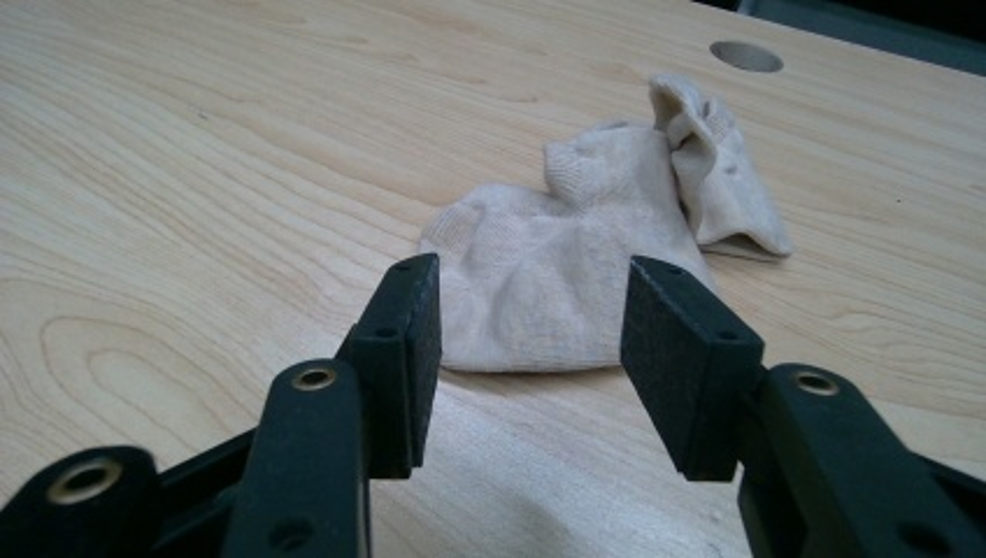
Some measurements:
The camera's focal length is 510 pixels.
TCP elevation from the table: 0.048m.
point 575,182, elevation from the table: 0.031m.
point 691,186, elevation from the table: 0.031m.
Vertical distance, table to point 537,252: 0.017m.
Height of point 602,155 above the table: 0.035m.
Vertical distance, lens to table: 0.134m.
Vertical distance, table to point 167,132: 0.000m.
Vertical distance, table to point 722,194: 0.022m.
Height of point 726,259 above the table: 0.000m.
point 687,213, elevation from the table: 0.019m.
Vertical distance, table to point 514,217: 0.018m.
